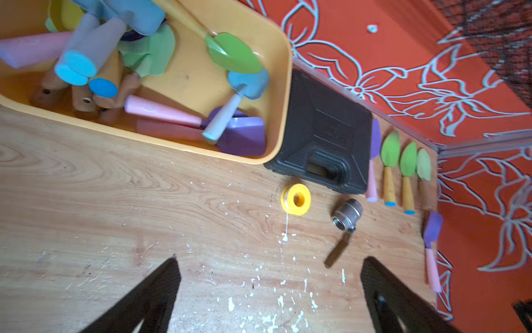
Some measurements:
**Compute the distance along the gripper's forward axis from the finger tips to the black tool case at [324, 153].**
About 10.5 in

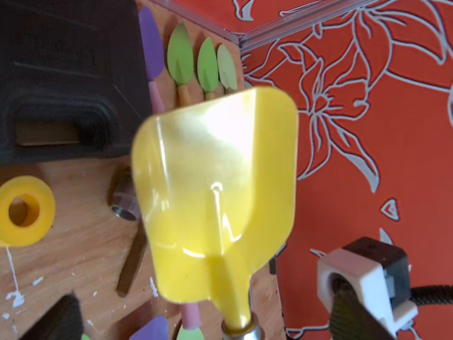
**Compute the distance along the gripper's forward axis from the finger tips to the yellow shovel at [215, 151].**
About 2.2 in

